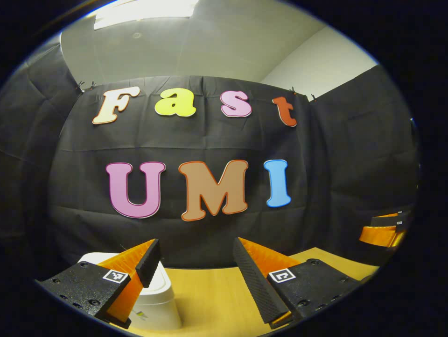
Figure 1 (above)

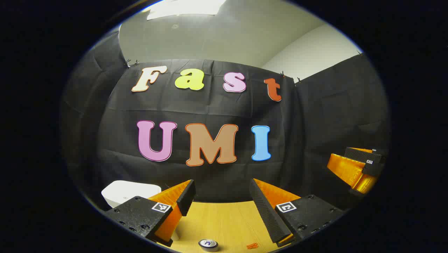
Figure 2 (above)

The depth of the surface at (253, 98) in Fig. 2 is 77.1 cm.
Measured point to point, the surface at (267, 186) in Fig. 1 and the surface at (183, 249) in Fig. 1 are 54.9 cm apart.
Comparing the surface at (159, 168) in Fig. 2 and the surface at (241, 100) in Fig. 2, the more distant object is the surface at (241, 100) in Fig. 2.
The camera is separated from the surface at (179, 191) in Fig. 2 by 11.1 cm.
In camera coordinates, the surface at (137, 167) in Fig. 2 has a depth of 54.3 cm.
